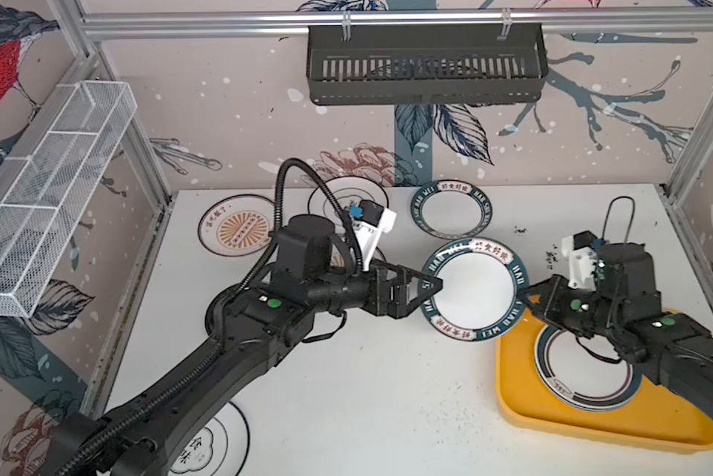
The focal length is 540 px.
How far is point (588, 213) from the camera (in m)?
1.20
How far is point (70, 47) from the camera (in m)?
0.94
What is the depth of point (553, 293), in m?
0.75
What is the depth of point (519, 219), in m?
1.18
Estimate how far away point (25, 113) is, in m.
0.85
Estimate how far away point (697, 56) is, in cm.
101.0
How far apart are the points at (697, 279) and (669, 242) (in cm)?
10.0
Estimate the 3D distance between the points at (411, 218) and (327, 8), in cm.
44.9
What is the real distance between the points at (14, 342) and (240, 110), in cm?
57.9
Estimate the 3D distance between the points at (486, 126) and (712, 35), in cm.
43.5
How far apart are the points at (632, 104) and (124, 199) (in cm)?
107.5
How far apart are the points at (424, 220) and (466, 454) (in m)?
0.49
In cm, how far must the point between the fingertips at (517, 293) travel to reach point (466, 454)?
26.9
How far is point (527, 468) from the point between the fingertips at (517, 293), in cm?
27.5
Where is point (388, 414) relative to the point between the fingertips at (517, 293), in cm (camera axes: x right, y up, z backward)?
-20.4, -20.6, -4.7
